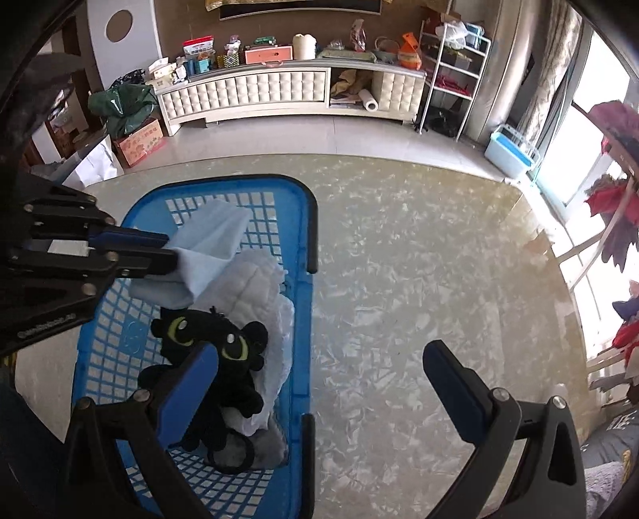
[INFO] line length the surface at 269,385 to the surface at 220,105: 1.58m
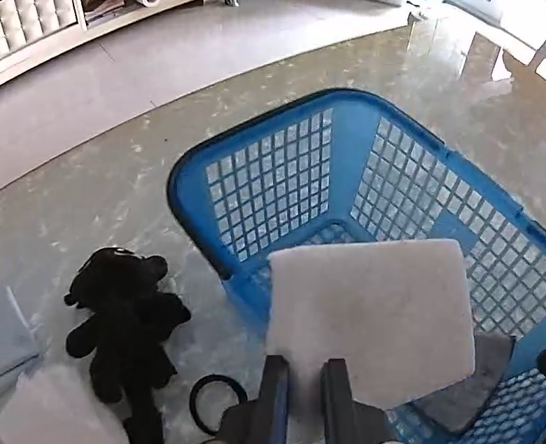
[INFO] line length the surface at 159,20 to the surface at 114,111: 0.57m
